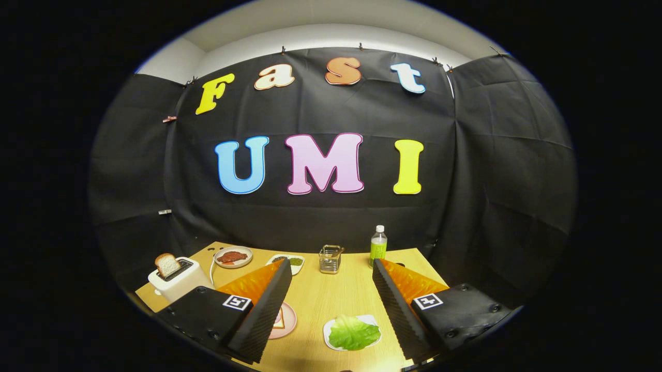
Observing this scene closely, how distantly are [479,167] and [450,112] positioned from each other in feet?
1.46

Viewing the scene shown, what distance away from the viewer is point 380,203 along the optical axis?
0.84 m

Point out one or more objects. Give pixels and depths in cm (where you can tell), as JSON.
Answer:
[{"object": "small white tray", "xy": [327, 330]}, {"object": "toaster", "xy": [178, 279]}, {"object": "wire holder", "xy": [330, 259]}, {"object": "pink plate", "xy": [288, 320]}, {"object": "leafy greens", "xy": [353, 333]}, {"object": "green bottle", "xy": [378, 247], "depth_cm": 59.5}]

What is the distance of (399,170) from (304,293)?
76.2cm

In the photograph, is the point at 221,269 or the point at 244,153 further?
the point at 244,153

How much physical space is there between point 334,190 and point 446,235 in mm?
778

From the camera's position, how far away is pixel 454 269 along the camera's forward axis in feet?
2.51

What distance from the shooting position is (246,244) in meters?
0.86

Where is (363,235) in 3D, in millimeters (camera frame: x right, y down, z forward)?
(148, 256, 857)

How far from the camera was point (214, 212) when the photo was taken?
2.695ft

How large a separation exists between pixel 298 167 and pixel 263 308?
2.512 ft

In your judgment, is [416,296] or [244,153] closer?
[416,296]

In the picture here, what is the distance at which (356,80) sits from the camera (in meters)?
0.73

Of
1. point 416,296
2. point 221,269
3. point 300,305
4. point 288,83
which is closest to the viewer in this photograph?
point 416,296

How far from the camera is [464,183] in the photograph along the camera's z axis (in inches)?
30.63

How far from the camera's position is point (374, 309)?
0.39 meters

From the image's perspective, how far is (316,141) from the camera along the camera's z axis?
0.78 meters

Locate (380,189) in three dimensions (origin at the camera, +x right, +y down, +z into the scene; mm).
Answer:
(224, -17, 829)
